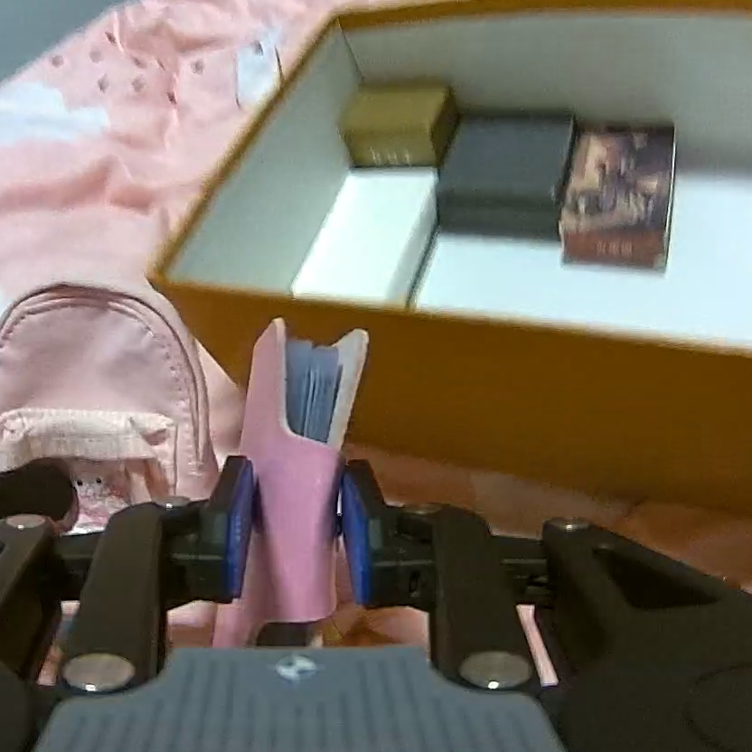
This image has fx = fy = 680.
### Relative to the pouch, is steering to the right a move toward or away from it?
Away from.

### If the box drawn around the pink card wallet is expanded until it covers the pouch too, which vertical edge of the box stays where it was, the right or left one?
Right.

